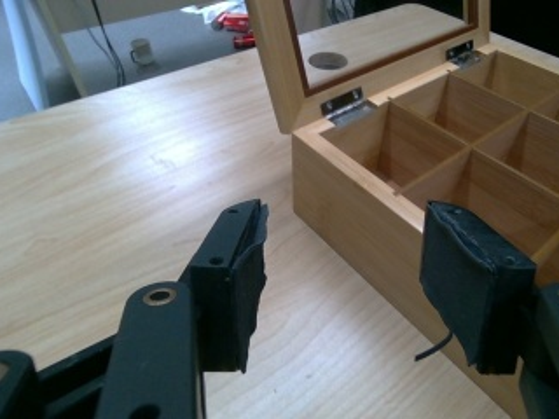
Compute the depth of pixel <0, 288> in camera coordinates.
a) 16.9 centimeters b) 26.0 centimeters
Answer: b) 26.0 centimeters
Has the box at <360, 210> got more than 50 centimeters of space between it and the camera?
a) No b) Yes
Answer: a) No
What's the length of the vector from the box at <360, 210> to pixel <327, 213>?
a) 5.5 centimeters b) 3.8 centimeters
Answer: b) 3.8 centimeters
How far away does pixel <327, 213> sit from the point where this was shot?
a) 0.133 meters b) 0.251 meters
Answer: b) 0.251 meters
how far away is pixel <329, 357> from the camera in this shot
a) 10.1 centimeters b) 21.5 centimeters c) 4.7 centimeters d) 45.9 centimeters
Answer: b) 21.5 centimeters
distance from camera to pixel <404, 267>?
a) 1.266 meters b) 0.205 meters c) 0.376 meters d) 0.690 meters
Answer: b) 0.205 meters
